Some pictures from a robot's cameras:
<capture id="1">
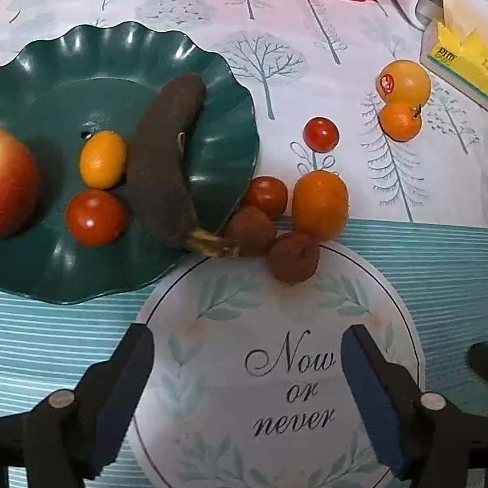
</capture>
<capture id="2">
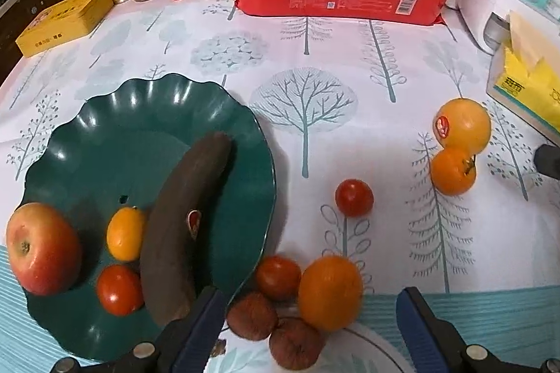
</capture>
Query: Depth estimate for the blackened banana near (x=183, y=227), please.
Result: roughly 17.5cm
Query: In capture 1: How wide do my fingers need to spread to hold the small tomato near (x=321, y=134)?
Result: roughly 2.9cm
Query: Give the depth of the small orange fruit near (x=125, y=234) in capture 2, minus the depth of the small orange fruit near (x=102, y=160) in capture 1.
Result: -2.7cm
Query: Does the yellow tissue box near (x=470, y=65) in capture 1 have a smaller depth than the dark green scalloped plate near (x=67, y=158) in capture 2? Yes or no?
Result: no
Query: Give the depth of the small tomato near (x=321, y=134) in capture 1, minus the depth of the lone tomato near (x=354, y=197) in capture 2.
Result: 5.0cm
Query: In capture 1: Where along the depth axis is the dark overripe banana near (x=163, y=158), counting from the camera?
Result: roughly 19.9cm
